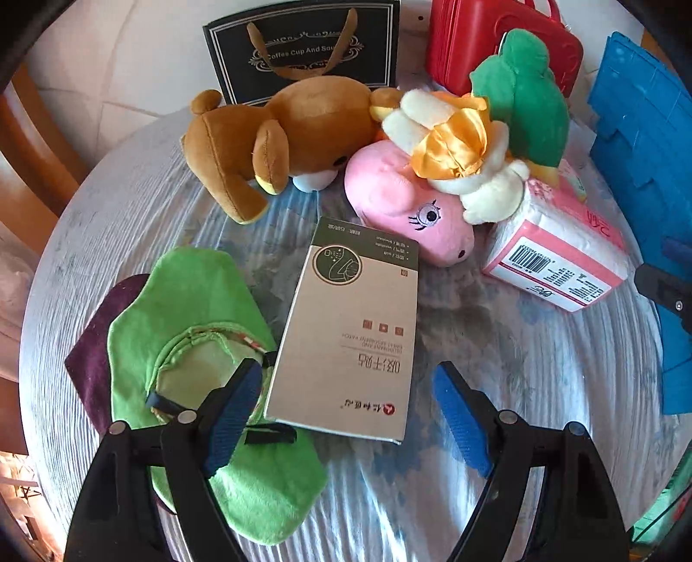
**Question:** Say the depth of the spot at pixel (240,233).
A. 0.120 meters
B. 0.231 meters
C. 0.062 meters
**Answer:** B.

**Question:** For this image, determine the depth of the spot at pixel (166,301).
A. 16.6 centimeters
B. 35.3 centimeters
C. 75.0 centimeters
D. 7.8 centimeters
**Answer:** A.

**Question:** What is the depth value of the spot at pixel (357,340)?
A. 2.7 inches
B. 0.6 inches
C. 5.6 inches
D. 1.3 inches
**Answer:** C.

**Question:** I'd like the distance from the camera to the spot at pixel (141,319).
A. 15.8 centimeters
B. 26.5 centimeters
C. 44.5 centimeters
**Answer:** A.

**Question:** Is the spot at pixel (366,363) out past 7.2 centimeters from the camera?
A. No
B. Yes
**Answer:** B.

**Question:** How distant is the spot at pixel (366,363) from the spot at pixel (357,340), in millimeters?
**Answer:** 13 millimeters.

